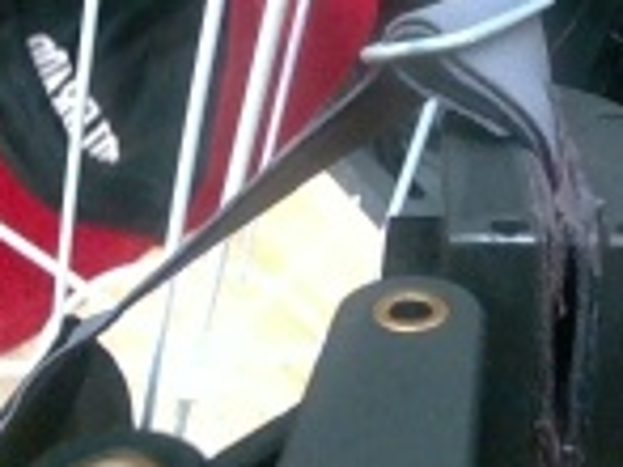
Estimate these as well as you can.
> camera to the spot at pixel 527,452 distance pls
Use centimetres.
8.4
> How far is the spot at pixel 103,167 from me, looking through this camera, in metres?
0.407
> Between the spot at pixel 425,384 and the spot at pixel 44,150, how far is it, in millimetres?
368
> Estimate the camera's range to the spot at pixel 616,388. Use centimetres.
8.1
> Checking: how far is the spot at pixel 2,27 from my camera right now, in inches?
16.2
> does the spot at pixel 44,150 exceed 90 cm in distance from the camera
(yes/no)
No
